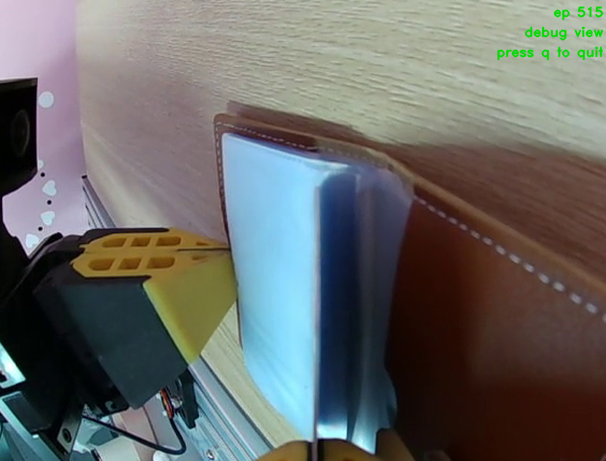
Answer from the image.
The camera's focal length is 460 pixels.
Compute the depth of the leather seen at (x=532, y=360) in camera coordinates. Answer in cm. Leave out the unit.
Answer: 7
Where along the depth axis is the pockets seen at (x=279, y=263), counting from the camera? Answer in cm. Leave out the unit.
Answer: 13
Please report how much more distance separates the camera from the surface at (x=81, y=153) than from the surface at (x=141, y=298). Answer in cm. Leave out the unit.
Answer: 44
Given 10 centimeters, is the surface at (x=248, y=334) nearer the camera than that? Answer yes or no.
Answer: no
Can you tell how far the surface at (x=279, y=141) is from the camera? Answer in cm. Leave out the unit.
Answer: 13
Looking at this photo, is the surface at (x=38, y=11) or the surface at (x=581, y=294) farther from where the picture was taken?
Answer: surface at (x=38, y=11)
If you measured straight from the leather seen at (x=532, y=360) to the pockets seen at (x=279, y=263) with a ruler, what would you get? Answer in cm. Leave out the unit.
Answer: 8
